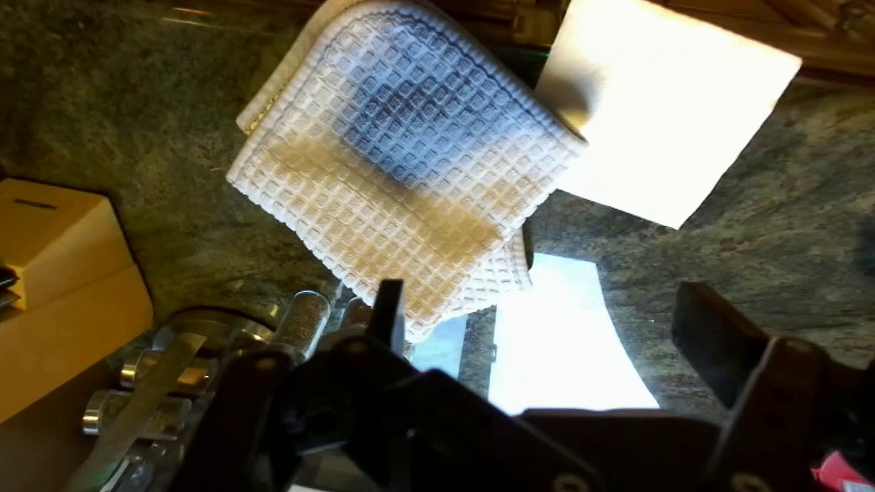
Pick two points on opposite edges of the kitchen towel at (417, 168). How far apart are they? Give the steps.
Actual size ≈ 24.7 cm
Edges: (288, 54), (524, 263)
Apparent size = √((524 − 288)² + (263 − 54)²) = 315 px
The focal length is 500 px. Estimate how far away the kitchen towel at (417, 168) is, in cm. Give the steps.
Depth = focal length × actual size ÷ apparent size = 500 × 24.7 ÷ 315 = 39.2 cm
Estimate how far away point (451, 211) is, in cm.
40.5
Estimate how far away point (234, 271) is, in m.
0.54
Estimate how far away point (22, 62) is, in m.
0.42
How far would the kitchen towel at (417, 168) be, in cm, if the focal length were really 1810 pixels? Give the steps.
Depth = focal length × actual size ÷ apparent size = 1810 × 24.7 ÷ 315 = 141.9 cm
